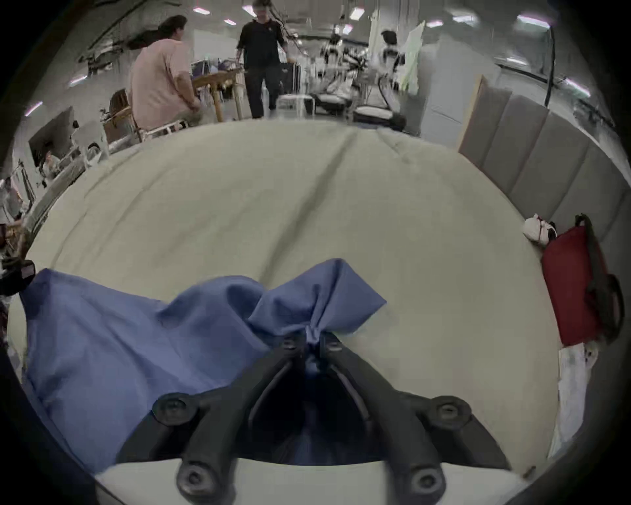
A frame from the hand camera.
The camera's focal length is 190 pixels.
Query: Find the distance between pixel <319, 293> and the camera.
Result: The depth is 4.4 inches.
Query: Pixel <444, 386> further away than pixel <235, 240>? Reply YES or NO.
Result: NO
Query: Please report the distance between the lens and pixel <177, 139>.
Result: Depth: 15.6 inches.
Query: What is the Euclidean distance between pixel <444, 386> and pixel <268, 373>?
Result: Somewhere around 5.4 inches.
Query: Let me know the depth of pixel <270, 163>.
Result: 10.8 inches from the camera.
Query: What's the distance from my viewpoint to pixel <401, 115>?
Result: About 73.5 inches.
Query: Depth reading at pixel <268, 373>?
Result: About 2.6 inches from the camera.
